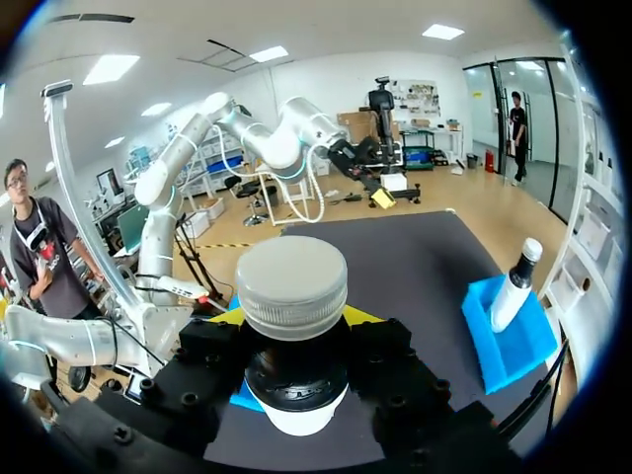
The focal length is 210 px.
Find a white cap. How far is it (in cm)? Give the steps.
Pixel: (290, 276)
Edge pixels: (238, 288), (346, 288)
Apparent size = 346 - 238 = 108 px
True size ≈ 4.1 cm
Distance from the camera = focal length × true size / apparent size = 210 × 4.1 / 108 = 8.0 cm
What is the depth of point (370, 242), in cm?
62.5
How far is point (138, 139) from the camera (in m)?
4.13
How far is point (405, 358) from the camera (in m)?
0.06
